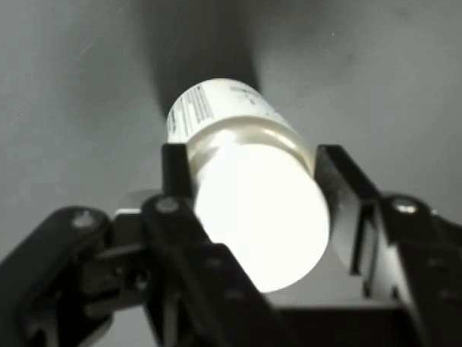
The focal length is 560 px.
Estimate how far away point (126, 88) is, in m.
0.277
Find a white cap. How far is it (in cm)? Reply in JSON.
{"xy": [262, 206], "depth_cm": 15.3}
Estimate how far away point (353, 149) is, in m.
0.282
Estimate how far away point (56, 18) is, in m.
0.268
